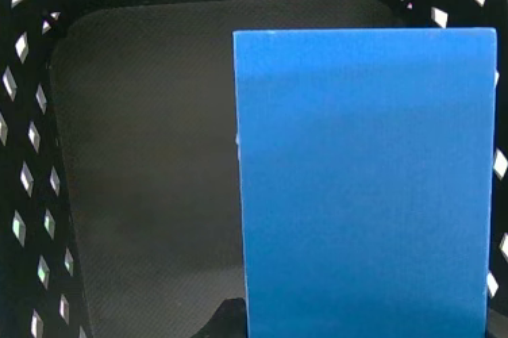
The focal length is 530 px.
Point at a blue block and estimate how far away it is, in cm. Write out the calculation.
Position in the image: (366, 125)
Endpoints: (246, 267), (487, 264)
Apparent size = √((487 - 246)² + (267 - 264)²) = 241 px
Physical size ≈ 3.9 cm
Distance = focal length × physical size / apparent size = 530 × 3.9 / 241 = 8.6 cm
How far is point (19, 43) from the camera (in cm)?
13.8
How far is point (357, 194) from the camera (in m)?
0.083
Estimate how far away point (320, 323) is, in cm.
8.6
